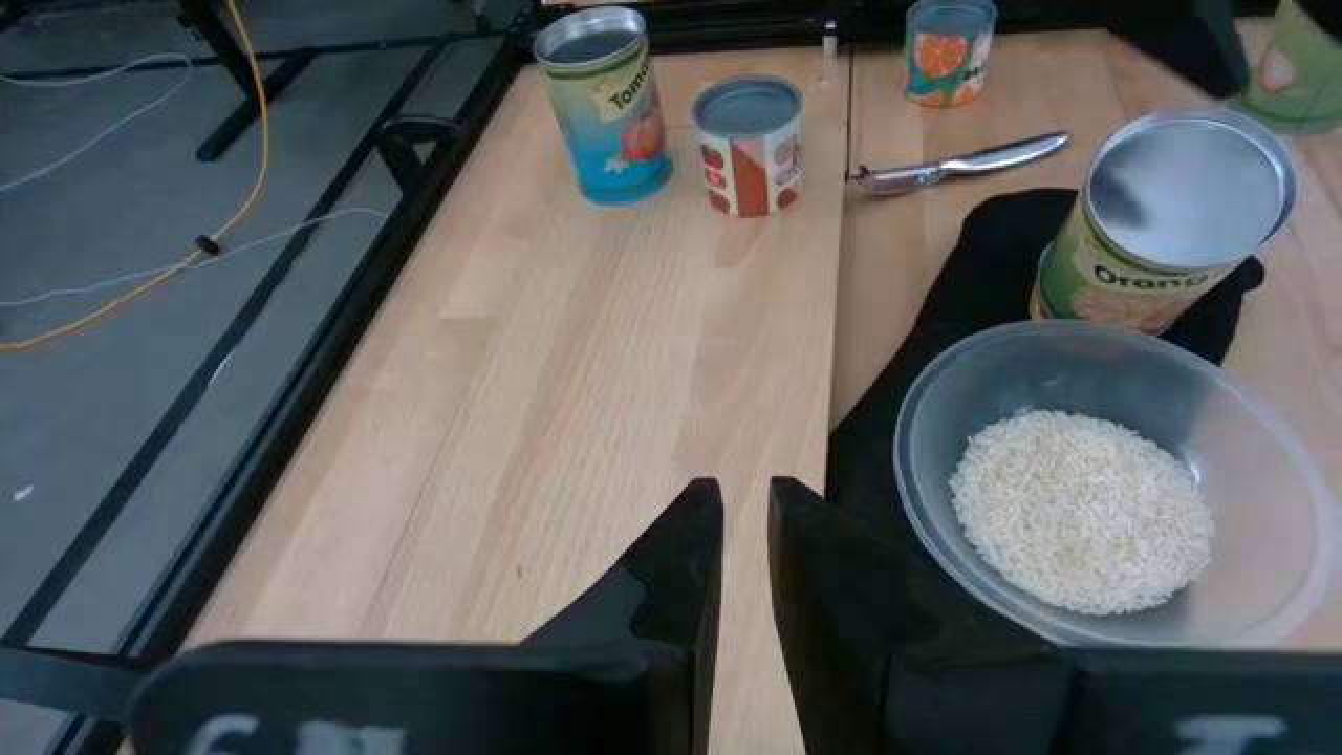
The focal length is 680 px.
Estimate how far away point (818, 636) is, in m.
0.077
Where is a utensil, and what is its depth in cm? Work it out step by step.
Position in the image: (902, 179)
Endpoints: (861, 183), (1059, 148)
Size in the image = √((1059 − 861)² + (183 − 148)²) = 201 px
True size ≈ 14.6 cm
Depth = focal length × true size ÷ size in the image = 680 × 14.6 ÷ 201 = 49.4 cm
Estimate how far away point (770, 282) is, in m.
0.390
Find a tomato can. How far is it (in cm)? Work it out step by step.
Position in the image: (590, 49)
Endpoints: (556, 115), (657, 96)
Size in the image = √((657 − 556)² + (115 − 96)²) = 103 px
True size ≈ 6.3 cm
Depth = focal length × true size ÷ size in the image = 680 × 6.3 ÷ 103 = 41.6 cm
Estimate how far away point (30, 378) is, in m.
1.967
